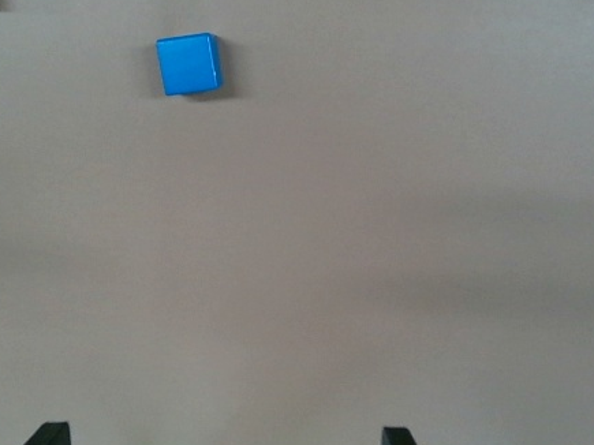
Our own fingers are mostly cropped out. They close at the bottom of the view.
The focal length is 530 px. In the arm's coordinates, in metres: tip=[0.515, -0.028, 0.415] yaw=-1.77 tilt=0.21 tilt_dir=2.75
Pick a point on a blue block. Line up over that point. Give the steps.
Blue block: at (189, 56)
Spot straight below the gripper: (268, 175)
Gap right in the image ~ -0.070 m
Gap up in the image ~ 0.120 m
Image right, in the arm's axes = (cos(yaw), sin(yaw)) = (cos(-1.77), sin(-1.77)) = (-0.198, -0.980)
Image up, in the arm's axes = (-sin(yaw), cos(yaw)) = (0.980, -0.198)
Move = gap right * image right + gap up * image up = -0.070 * (-0.198, -0.980) + 0.120 * (0.980, -0.198) = (0.131, 0.045) m
Target = tip + move = (0.515, -0.028) + (0.131, 0.045) = (0.646, 0.017) m
Distance to move = sqrt(0.131**2 + 0.045**2) = 0.139 m
Lined up already (within 0.02 m)? 0.139 >= 0.02, so no
